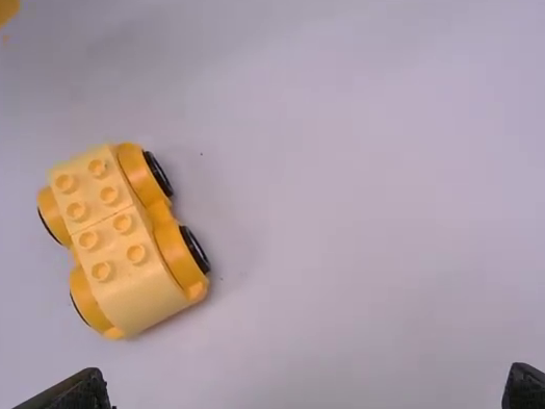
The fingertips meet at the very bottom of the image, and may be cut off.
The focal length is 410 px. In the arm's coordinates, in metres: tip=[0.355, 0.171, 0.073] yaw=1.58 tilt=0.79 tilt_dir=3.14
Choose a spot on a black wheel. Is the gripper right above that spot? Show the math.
Black wheel: pixel (192, 245)
Where the gripper would land: (306, 386)
Gap right in the picture ≈ -0.052 m
Gap up in the picture ≈ 0.062 m
Picture right, in the arm's axes = (cos(yaw), sin(yaw)) = (cos(1.58), sin(1.58)) = (-0.009, 1.000)
Picture up, in the arm's axes = (-sin(yaw), cos(yaw)) = (-1.000, -0.009)
Move = gap right × picture right + gap up × picture up = -0.052 × (-0.009, 1.000) + 0.062 × (-1.000, -0.009) = (-0.062, -0.053) m
Target = tip + move = (0.355, 0.171) + (-0.062, -0.053) = (0.293, 0.118) m
Distance to move = √((-0.062)² + (-0.053)²) = 0.082 m
Lined up (within 0.02 m)? 0.082 ≥ 0.02, so no
